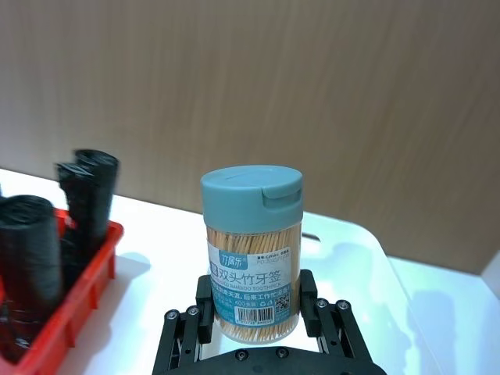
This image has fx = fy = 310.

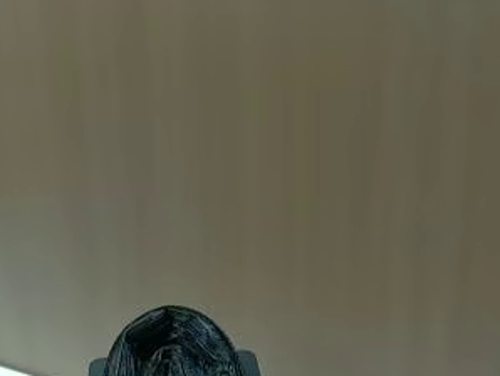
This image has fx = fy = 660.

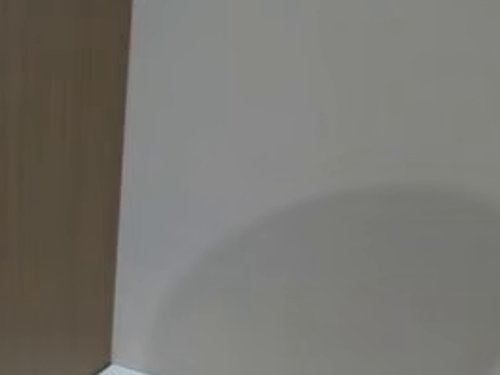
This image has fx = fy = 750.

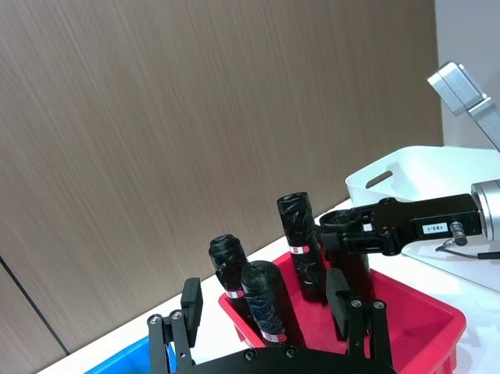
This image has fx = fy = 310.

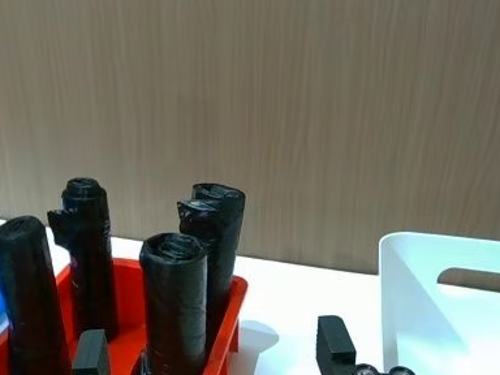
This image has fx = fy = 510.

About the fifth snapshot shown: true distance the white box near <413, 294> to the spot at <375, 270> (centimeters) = 14
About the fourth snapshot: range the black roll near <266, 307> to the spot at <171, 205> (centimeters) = 31
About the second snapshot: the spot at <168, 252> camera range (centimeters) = 52
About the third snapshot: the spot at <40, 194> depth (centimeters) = 71
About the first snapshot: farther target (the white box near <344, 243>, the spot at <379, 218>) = spot at <379, 218>
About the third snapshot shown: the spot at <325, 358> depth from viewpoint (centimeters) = 80
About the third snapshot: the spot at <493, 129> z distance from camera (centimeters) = 69
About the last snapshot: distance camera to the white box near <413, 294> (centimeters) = 49
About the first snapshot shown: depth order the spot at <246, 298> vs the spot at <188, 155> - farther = spot at <188, 155>
